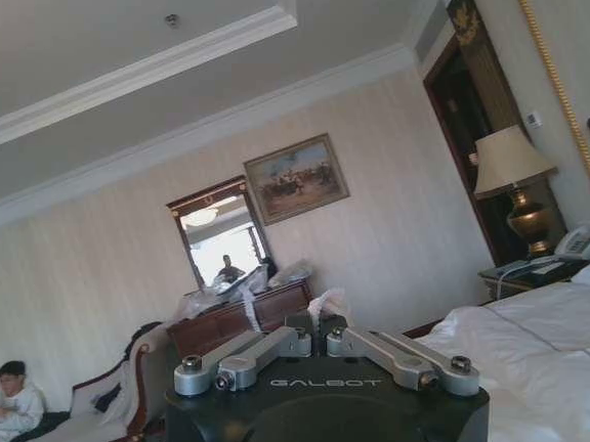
(1) Is pixel (x=580, y=223) at less than 3 meters from the camera? Write 1 for yes and 0 for no.
Solution: 1
(2) How do pixel (x=156, y=318) and pixel (x=204, y=42) compare, which is closer to the camera?
Solution: pixel (x=204, y=42)
(3) Tell me the distance between the camera and pixel (x=25, y=69).
Solution: roughly 2.31 meters
(4) Find the distance between pixel (x=161, y=167) and the camera.
Solution: roughly 3.71 meters
(5) How much distance separates the camera from pixel (x=16, y=440)?
Solution: roughly 3.31 meters
(6) Pixel (x=279, y=251) is how far from the camera?
Solution: roughly 3.61 meters
(7) Report the point-to-point distance between pixel (x=25, y=69) and pixel (x=161, y=167).
Solution: roughly 1.49 meters
